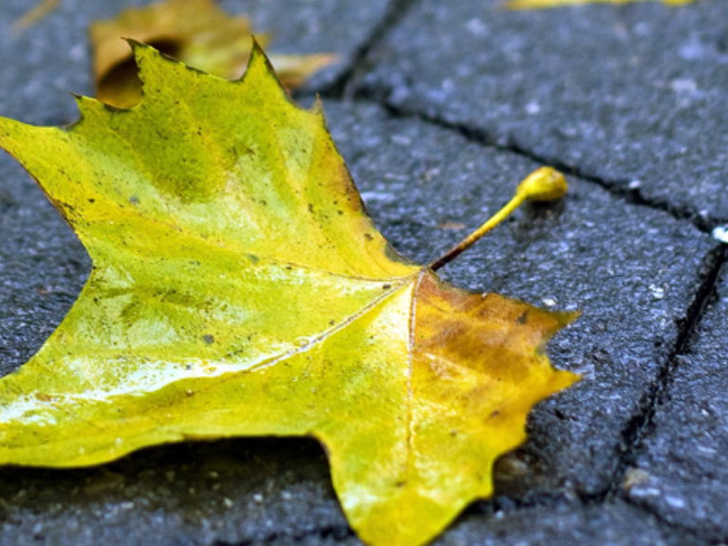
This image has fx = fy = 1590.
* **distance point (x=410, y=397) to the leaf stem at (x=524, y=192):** 3.1 inches
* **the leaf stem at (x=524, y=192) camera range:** 15.2 inches
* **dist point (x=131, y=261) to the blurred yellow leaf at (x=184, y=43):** 6.3 inches
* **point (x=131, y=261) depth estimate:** 13.8 inches
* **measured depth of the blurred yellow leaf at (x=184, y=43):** 19.5 inches
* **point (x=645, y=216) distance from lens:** 15.9 inches
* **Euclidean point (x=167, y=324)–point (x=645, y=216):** 5.3 inches
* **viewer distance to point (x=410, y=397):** 13.0 inches
